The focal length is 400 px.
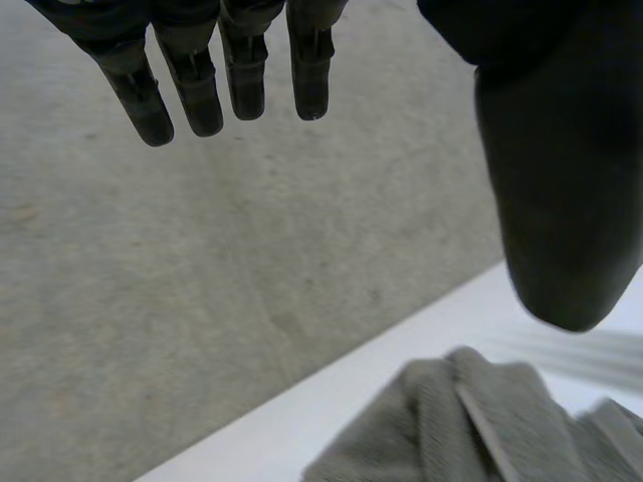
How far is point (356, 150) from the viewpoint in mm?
755

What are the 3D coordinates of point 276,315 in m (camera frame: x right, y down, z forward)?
(-0.078, 0.122, 0.672)

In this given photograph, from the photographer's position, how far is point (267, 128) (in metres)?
0.685

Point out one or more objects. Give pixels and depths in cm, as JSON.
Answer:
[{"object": "towel", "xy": [482, 427], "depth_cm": 26.7}]

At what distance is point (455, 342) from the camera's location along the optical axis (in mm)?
623

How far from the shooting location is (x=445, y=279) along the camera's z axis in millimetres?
826

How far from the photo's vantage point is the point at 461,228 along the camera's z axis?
2.798ft

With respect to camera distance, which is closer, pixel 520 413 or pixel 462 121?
pixel 520 413

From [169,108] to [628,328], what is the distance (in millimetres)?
739

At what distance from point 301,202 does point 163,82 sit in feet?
0.959

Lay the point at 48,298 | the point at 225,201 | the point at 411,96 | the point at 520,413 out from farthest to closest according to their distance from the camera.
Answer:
the point at 411,96 > the point at 225,201 > the point at 48,298 > the point at 520,413

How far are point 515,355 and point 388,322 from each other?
263mm

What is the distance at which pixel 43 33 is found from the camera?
553mm

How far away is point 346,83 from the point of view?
0.755 meters

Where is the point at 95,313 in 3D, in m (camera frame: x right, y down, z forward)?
(-0.325, 0.100, 0.563)

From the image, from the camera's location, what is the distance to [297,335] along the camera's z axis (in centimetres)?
68.6

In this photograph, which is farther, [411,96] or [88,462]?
[411,96]

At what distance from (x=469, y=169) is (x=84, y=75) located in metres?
0.742
